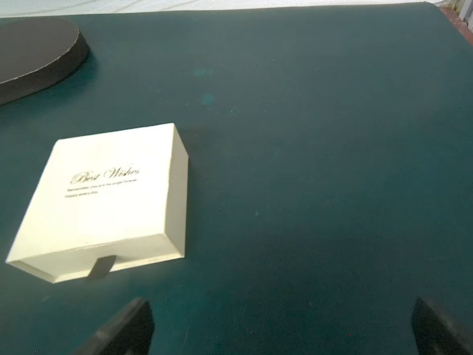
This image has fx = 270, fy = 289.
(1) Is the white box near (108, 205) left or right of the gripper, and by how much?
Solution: 0.101 m left
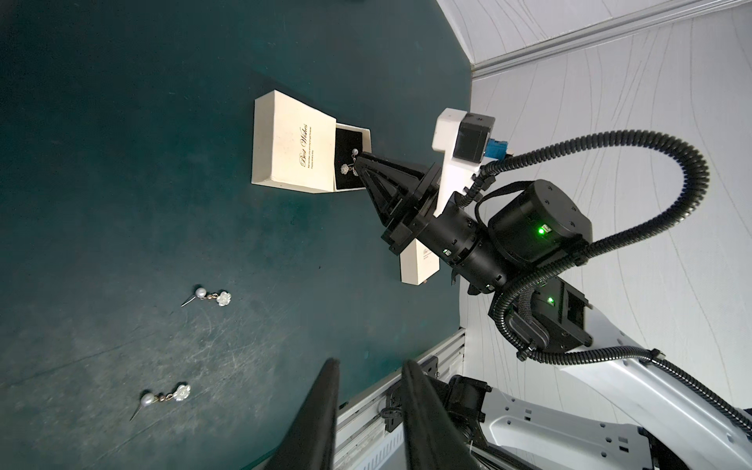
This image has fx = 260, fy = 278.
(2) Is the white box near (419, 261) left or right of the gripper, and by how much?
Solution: 0.082 m right
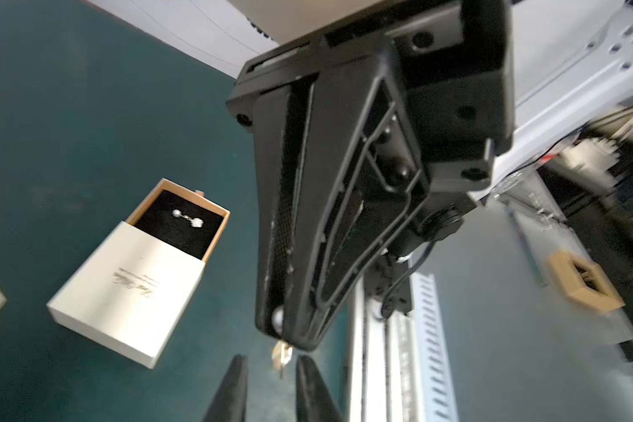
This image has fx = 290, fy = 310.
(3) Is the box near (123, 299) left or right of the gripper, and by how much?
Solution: 0.126 m left
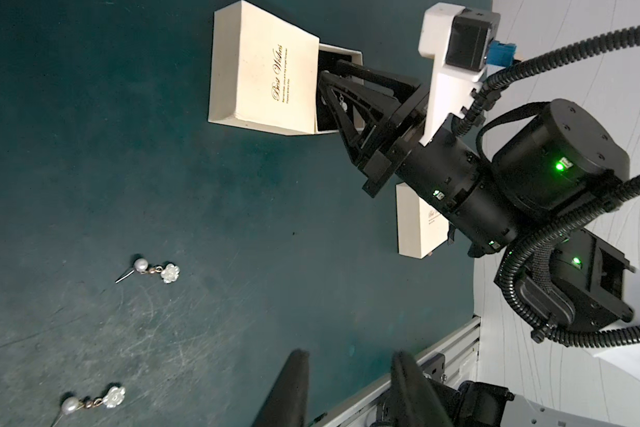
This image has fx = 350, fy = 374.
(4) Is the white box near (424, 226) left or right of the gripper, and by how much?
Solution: 0.096 m right
